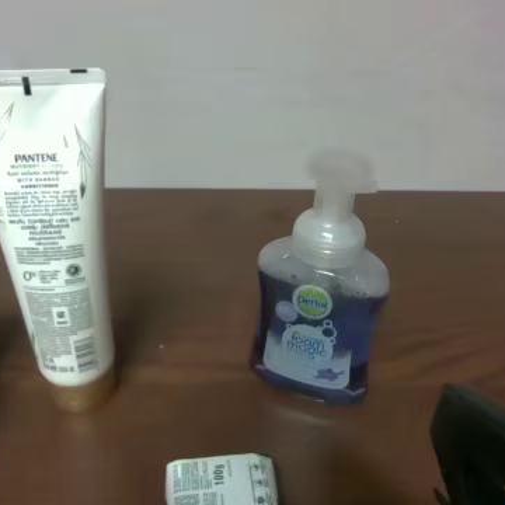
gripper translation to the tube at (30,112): left by 8.7 cm / up by 4.1 cm / forward by 15.4 cm
